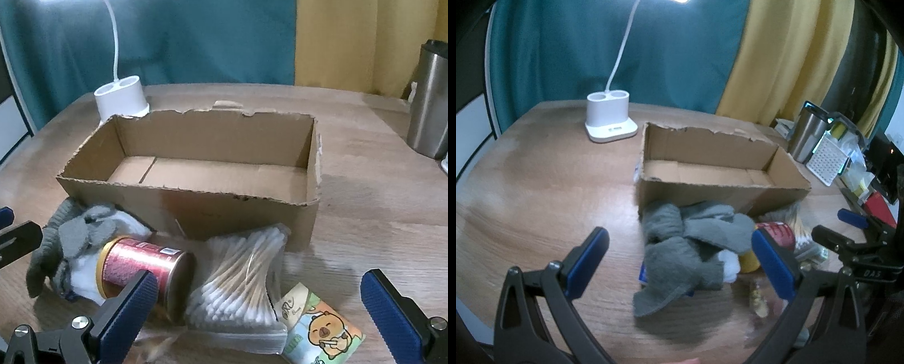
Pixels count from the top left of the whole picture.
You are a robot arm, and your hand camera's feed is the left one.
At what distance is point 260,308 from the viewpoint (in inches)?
5.14

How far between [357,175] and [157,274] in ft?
0.780

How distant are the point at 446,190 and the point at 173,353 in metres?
0.345

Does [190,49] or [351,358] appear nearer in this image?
[351,358]

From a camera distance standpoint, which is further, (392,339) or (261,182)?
(261,182)

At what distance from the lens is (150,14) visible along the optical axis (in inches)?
16.94

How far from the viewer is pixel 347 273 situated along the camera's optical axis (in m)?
0.175

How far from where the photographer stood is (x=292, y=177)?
26.2cm

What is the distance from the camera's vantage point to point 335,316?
13.2 cm

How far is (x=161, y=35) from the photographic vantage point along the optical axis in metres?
0.469

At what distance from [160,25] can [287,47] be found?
0.275 metres

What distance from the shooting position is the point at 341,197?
0.238 meters

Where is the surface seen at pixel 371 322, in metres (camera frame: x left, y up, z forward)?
(-0.109, -0.106, 0.140)

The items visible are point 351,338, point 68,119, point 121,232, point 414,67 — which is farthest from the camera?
point 68,119

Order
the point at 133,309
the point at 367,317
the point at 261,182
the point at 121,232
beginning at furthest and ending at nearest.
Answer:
1. the point at 261,182
2. the point at 121,232
3. the point at 367,317
4. the point at 133,309

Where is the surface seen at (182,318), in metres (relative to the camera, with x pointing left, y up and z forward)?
(0.031, -0.093, 0.151)

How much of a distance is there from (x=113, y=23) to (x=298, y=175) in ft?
1.264

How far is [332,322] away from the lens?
5.08 inches

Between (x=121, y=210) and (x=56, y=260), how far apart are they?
0.081 meters

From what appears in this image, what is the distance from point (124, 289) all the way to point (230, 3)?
1.598 ft

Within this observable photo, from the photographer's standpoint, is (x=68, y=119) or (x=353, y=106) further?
(x=68, y=119)

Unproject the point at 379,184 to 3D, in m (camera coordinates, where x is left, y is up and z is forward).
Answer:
(-0.179, 0.000, 0.244)

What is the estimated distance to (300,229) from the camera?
16.8 centimetres
